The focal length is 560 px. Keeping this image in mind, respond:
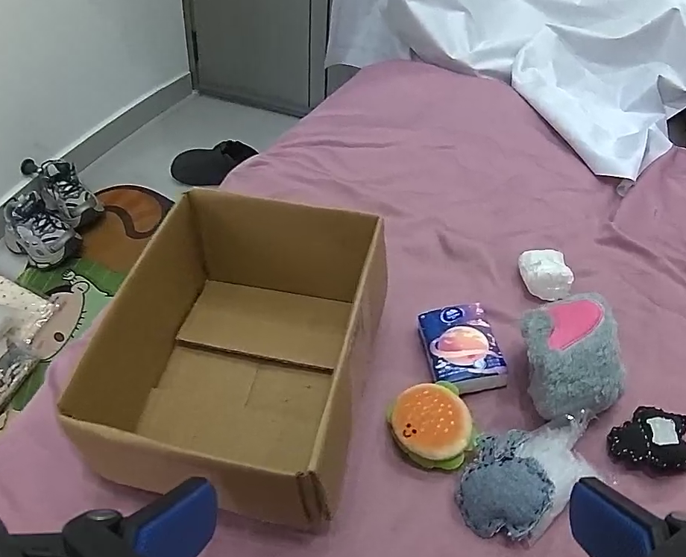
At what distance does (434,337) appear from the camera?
1.307 ft

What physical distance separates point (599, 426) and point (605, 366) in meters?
0.06

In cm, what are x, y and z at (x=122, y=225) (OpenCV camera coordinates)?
(-51.2, -13.3, 121.8)

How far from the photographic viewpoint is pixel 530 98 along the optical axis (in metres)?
0.68

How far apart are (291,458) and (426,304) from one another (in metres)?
0.17

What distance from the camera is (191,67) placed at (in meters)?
1.66

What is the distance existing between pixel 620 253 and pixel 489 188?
15.0 cm

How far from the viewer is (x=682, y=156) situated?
615 mm

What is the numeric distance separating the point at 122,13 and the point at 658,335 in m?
1.49

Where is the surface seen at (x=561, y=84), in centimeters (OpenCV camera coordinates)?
(30.4, -28.6, 71.9)

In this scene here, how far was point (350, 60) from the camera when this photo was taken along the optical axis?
0.94 meters

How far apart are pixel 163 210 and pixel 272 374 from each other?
966mm

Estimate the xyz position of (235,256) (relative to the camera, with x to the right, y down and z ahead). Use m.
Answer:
(-0.085, -0.019, 0.432)

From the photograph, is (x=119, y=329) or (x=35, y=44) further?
(x=35, y=44)

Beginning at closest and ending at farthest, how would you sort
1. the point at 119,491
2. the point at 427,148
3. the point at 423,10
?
the point at 119,491, the point at 427,148, the point at 423,10

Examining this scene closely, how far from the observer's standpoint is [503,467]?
30.8 cm

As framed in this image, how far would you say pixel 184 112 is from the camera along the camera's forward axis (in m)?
1.61

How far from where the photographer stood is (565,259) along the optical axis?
1.573 ft

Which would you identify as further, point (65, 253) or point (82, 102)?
point (82, 102)

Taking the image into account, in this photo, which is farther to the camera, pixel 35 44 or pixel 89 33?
pixel 89 33

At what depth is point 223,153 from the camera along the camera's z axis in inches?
51.18

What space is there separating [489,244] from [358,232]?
0.15 meters

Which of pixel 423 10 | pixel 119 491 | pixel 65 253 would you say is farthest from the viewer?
pixel 65 253
